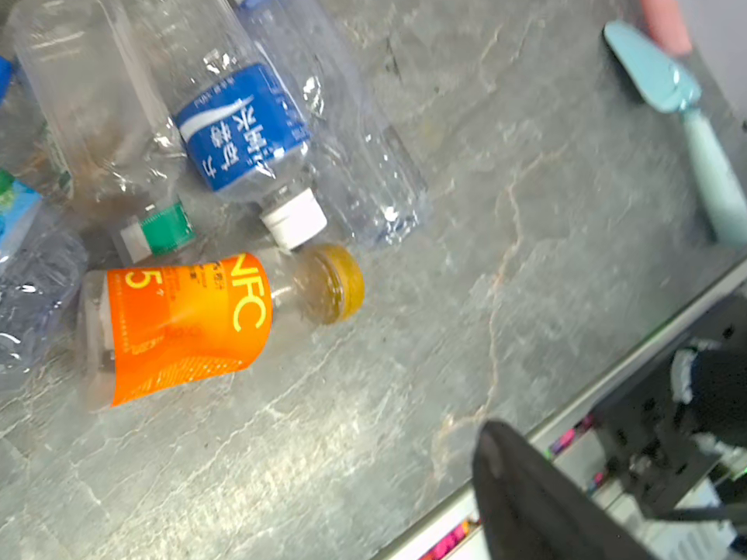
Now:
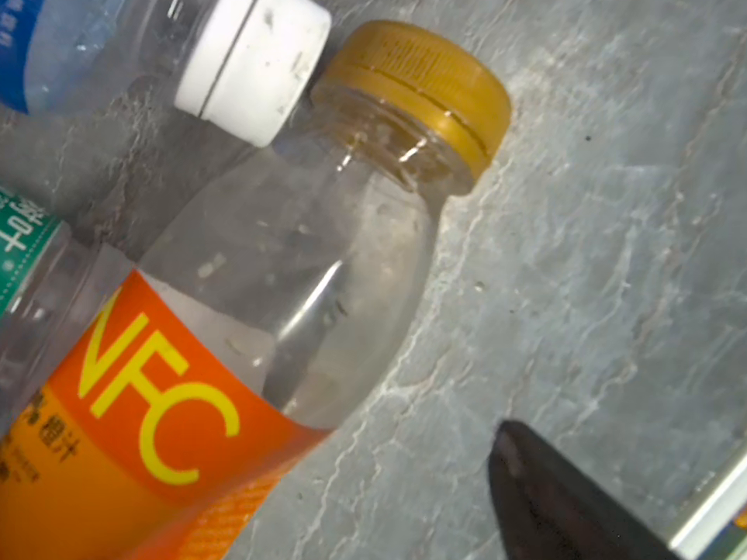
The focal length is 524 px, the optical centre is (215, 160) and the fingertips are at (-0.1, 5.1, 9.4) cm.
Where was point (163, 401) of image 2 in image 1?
[251, 298]
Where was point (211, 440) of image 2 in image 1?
[251, 323]
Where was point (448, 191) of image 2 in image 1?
[323, 321]
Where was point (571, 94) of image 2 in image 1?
[383, 318]
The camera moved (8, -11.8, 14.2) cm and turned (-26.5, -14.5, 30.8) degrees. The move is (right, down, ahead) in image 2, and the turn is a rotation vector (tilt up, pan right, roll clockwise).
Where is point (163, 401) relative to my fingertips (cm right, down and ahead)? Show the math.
Same point in image 1: (251, 298)
Lens distortion: small
Corrected for the turn = (251, 298) rotated by (26.5, 14.5, -30.8) degrees = (389, -16)
Parallax in y = -16 − 401 = -417 px
Pixels from centre = -16 − 160 = -176 px
Depth = (focal length × move down − pixels from centre × move ahead) ÷ parallax = (524 × (-11.8) − (-176) × 14.2) ÷ (-417) = (-6183.2 − (-2499.2)) ÷ (-417) = -3684 ÷ (-417) = 8.8 cm
Right of the camera ≈ -0.9 cm
Down from the camera ≈ 3.8 cm
Offset = (right, down, depth) − fingertips = (-0.9, 3.8, 8.8) − (-0.1, 5.1, 9.4) = (-0.8, -1.3, -0.6) cm
Between the fingers? maybe
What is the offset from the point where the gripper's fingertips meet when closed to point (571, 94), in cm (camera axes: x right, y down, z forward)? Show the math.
Same point in image 1: (383, 318)
Lens distortion: small, but non-square pixels can throw off triangulation
Depth ≈ 14.0 cm
Right of the camera = (x − centre x) × depth ÷ focal length = (571 − 215) × 14.0 ÷ 524 = 9.5 cm
Down from the camera = (y − centre y) × depth ÷ focal length = (94 − 160) × 14.0 ÷ 524 = -1.8 cm
Offset = (right, down, depth) − fingertips = (9.5, -1.8, 14.0) − (-0.1, 5.1, 9.4) = (9.6, -6.9, 4.6) cm
Between the fingers? no
